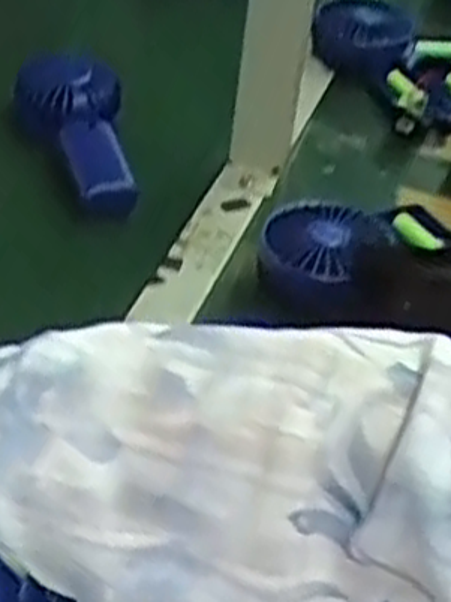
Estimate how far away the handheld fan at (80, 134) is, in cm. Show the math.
Edge pixels: (63, 53), (91, 213)
Actual size ≈ 12.0 cm
Size in the image = sqrt((91 - 63)^2 + (213 - 53)^2) = 162 px
Focal length ≈ 1110 px
Distance from the camera = focal length * actual size / size in the image = 1110 * 12.0 / 162 = 82.2 cm
